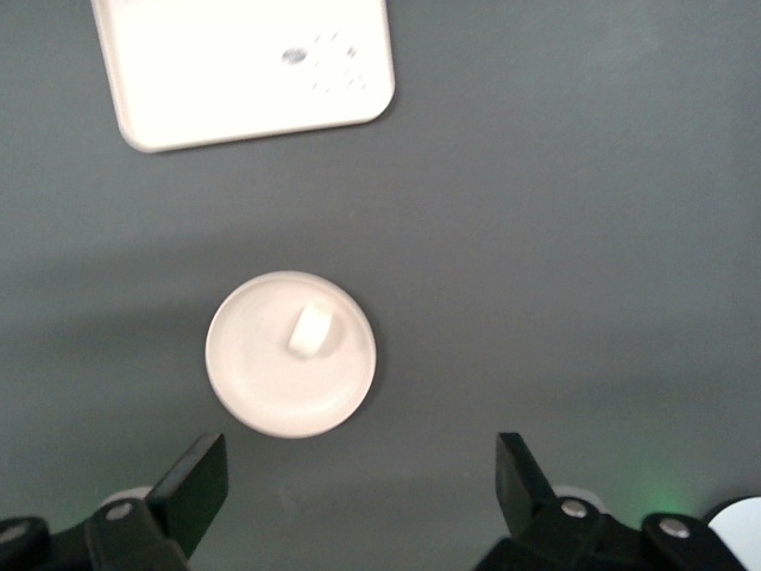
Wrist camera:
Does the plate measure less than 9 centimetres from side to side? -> no
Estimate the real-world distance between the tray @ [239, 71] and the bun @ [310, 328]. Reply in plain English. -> 29.4 centimetres
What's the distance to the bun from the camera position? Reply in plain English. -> It's roughly 50.6 centimetres from the lens.
